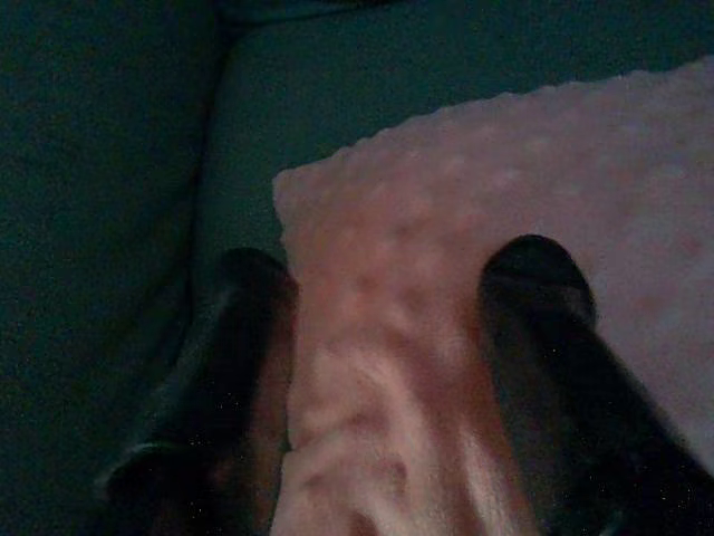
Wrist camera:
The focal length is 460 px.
Input: What depth does the camera see the dark teal upholstered sofa seat at column 334, row 101 at, in centimeters? Number only.
Output: 29.9
Input: What's the range from the camera to the spot at pixel column 669, row 277, in centimeters? Number only.
Output: 10.2
Input: What's the range from the camera to the spot at pixel column 623, row 195, in centimeters? Number only.
Output: 11.9
Input: How far is the spot at pixel column 431, row 459 from me, looking through this camera, in centimeters? Number only.
Output: 9.1
Input: Which has more distance from the camera: the spot at pixel column 368, row 331 or the spot at pixel column 8, row 459?
Output: spot at pixel column 8, row 459
Input: The dark teal upholstered sofa seat at column 334, row 101 to the spot at pixel column 669, row 277, how far, in centimeters? Number only.
Output: 24.4
